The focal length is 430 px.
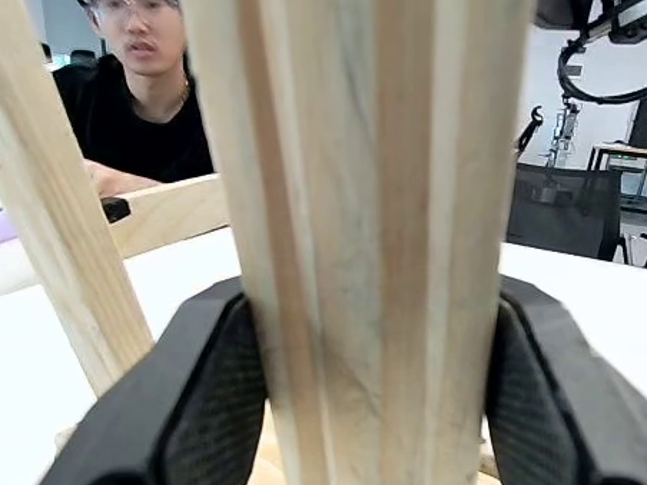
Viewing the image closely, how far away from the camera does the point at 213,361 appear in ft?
0.220

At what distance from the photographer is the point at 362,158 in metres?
0.061

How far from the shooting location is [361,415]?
0.262ft

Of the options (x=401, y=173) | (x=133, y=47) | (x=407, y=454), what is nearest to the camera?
(x=401, y=173)

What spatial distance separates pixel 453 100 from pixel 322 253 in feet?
0.097

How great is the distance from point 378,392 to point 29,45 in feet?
0.511

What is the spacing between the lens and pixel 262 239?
0.234 ft

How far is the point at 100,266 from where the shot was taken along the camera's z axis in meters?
0.180

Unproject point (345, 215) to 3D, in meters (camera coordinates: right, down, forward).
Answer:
(0.003, -0.004, 0.065)

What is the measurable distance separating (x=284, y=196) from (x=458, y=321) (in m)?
0.034

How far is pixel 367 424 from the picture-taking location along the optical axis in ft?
0.264

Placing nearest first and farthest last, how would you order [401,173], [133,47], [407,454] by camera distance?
[401,173], [407,454], [133,47]

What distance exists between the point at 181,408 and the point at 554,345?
53 mm

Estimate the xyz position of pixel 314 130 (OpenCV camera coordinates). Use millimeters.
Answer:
(-1, -16, 62)

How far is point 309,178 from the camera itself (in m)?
0.065

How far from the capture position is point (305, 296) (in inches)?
2.85

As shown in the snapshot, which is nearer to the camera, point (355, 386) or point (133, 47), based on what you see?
point (355, 386)

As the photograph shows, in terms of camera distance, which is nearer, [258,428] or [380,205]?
[380,205]

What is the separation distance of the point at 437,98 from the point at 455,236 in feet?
0.066

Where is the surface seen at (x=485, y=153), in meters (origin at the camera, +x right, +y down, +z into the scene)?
(0.023, -0.013, 0.059)

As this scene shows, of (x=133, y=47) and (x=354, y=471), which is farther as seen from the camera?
(x=133, y=47)

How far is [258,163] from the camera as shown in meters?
0.067
